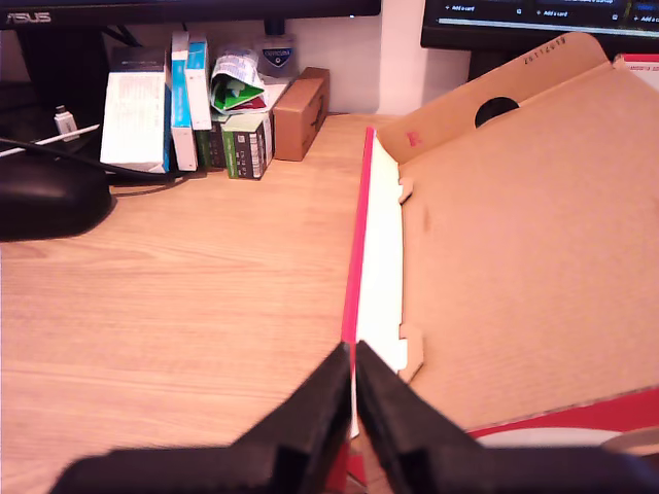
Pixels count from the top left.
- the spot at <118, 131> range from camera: 17 in
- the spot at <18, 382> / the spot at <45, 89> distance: 15 in
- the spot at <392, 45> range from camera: 22 in
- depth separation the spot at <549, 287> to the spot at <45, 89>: 11 in
